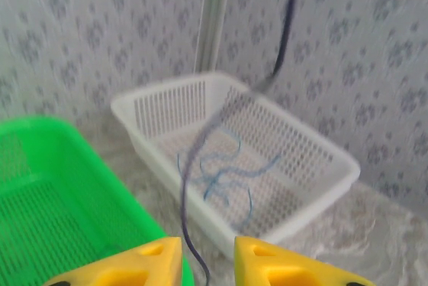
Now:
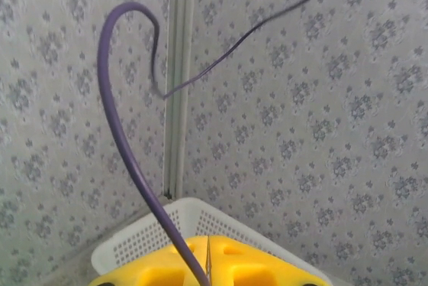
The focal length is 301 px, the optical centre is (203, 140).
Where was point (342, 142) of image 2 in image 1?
[409, 21]
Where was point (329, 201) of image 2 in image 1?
[374, 96]
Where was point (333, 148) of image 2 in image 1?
[394, 30]
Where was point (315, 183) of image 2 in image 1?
[362, 73]
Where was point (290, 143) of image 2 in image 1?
[343, 23]
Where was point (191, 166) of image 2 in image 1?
[226, 51]
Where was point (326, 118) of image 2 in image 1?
out of view
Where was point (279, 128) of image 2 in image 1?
[333, 4]
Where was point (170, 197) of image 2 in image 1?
hidden
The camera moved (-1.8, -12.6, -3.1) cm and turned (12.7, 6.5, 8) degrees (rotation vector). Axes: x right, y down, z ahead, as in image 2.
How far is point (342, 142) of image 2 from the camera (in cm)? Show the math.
Same point in image 1: (409, 21)
Lens distortion: small
With the camera's turn undone = (409, 21) rotated by (-12.7, -6.5, -8) degrees = (340, 76)
Disparity in y = 76 - 142 = -66 px
Pixels from centre = 76 - 140 = -64 px
Depth = (focal length * move down - pixels from centre * move ahead) / disparity = (301 * (-12.6) - (-64) * (-3.1)) / (-66) = (-3792.6 - 198.4) / (-66) = -3991 / (-66) = 60.5 cm
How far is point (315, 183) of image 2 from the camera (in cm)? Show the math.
Same point in image 1: (362, 73)
Lens distortion: small
With the camera's turn undone = (362, 73) rotated by (-12.7, -6.5, -8) degrees = (311, 125)
Disparity in y = 125 - 183 = -58 px
Pixels from centre = 125 - 140 = -15 px
Depth = (focal length * move down - pixels from centre * move ahead) / disparity = (301 * (-12.6) - (-15) * (-3.1)) / (-58) = (-3792.6 - 46.5) / (-58) = -3839.1 / (-58) = 66.2 cm
